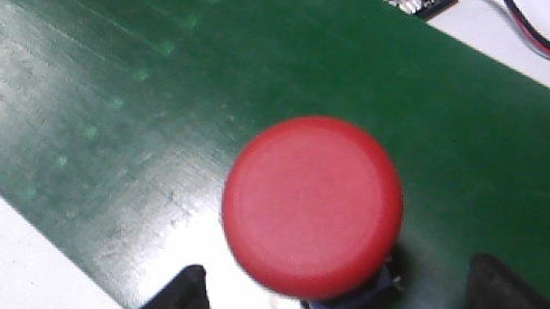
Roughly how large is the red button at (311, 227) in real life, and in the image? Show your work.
True size ≈ 4.0 cm
Endpoints: (311, 116), (311, 298)
Apparent size = 298 − 116 = 182 px
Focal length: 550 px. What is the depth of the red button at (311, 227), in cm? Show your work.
Depth = focal length × true size ÷ apparent size = 550 × 4.0 ÷ 182 = 12.1 cm
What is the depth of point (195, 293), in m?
0.101
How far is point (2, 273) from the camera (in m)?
0.269
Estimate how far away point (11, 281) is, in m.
0.266
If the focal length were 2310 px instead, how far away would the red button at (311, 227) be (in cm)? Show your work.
Depth = focal length × true size ÷ apparent size = 2310 × 4.0 ÷ 182 = 50.8 cm
